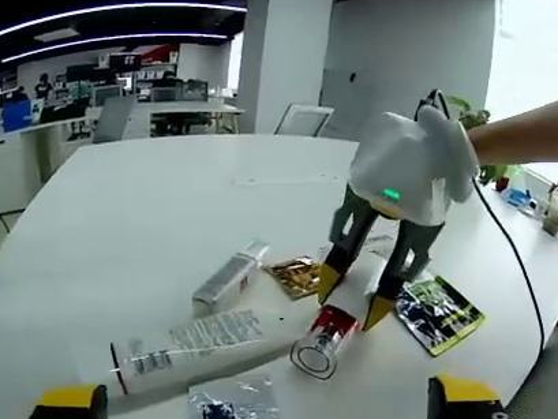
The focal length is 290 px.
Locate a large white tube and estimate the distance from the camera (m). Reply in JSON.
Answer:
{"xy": [194, 345], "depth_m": 0.194}

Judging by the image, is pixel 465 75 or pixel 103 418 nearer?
pixel 103 418

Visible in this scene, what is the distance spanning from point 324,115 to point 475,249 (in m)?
1.208

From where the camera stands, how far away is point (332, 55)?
3537 millimetres

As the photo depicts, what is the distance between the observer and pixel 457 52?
2072mm

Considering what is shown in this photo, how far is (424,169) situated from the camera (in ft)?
0.517

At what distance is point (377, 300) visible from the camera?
242 mm

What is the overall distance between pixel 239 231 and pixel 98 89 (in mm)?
3866

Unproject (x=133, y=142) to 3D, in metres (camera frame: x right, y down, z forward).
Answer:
(-0.529, -0.262, 0.950)

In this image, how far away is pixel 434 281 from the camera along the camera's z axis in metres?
0.341

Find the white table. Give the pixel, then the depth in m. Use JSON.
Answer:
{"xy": [126, 227], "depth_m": 0.394}

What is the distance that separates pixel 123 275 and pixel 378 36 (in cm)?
361.7

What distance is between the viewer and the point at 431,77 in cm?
238.6

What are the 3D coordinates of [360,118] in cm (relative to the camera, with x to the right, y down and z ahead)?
(97.9, -112.2, 328.0)

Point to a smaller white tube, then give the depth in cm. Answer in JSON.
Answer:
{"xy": [231, 275], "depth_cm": 27.5}

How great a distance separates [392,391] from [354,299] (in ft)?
0.298

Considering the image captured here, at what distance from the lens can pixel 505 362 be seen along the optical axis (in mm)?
218

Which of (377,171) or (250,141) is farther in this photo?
(250,141)

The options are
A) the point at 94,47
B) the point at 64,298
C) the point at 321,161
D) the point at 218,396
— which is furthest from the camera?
the point at 94,47

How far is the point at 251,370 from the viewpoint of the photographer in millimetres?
206
